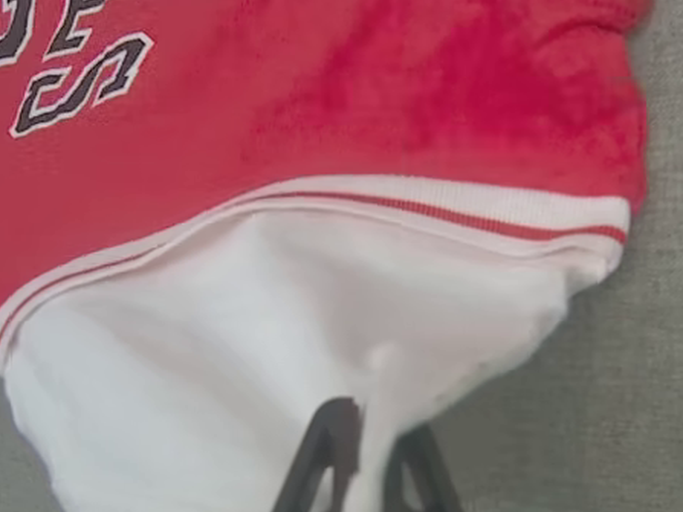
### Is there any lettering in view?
Yes, there is.

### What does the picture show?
A gripper is at a bunched white piece of fabric next to a red garment with dark lettering and a striped white band, all on a grey surface.

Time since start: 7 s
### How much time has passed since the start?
7 seconds have passed since the start.

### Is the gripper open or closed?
It looks mostly closed, pinching white fabric.

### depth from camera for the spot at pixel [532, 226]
Depth: 16.6cm.

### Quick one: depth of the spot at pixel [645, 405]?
About 16.4cm from the camera.

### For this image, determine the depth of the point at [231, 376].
14.2cm.

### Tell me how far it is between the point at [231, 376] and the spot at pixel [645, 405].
Somewhere around 9.2cm.

